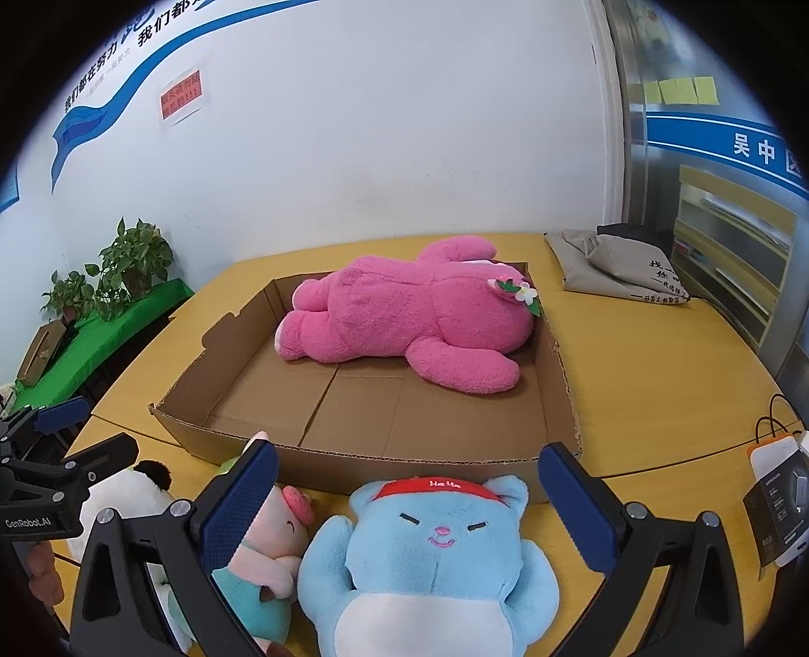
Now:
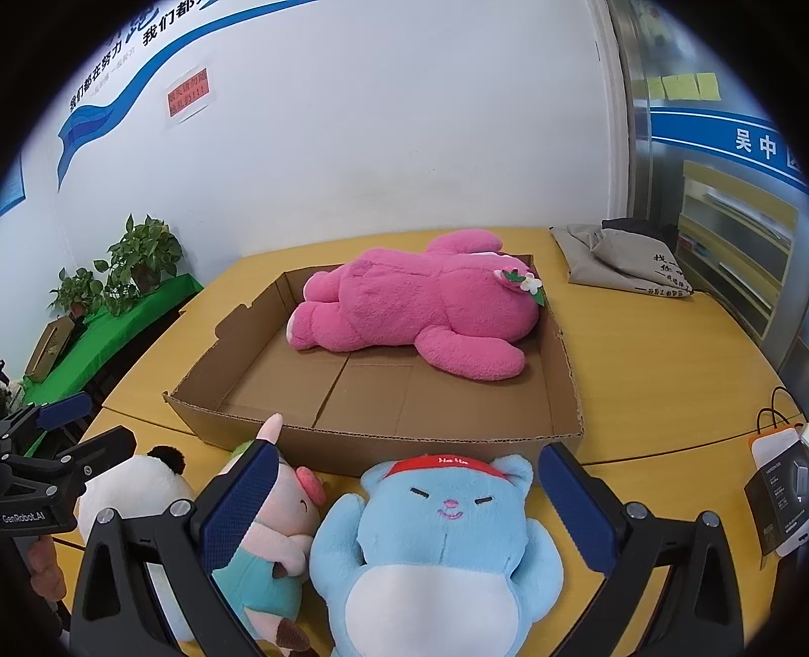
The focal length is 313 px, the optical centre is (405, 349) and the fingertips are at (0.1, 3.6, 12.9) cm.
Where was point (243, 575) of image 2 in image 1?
[233, 594]
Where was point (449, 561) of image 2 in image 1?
[441, 590]
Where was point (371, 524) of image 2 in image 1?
[360, 549]
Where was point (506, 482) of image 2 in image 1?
[500, 504]
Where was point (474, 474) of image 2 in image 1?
[466, 499]
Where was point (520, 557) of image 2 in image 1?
[515, 581]
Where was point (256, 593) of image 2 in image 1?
[245, 614]
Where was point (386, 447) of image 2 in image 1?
[375, 466]
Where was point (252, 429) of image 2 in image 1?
[238, 445]
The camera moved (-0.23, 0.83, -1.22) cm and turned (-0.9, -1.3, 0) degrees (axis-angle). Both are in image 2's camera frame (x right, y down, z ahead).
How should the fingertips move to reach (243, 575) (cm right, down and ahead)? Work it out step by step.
Same point in image 1: (233, 594)
Lens distortion: too large to triangulate
Depth by eye ≈ 14.1 cm
Right of the camera ≈ -10.4 cm
Down from the camera ≈ 14.5 cm
Offset = (right, down, depth) - fingertips = (-10.4, 14.5, 14.1) - (0.1, 3.6, 12.9) = (-10.5, 10.9, 1.2) cm
Between the fingers? no
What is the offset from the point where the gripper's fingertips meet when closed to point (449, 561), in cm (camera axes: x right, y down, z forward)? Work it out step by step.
Same point in image 1: (441, 590)
Lens distortion: too large to triangulate
Depth by eye ≈ 14.3 cm
Right of the camera ≈ 2.5 cm
Down from the camera ≈ 11.7 cm
Offset = (right, down, depth) - fingertips = (2.5, 11.7, 14.3) - (0.1, 3.6, 12.9) = (2.4, 8.1, 1.4) cm
Between the fingers? no
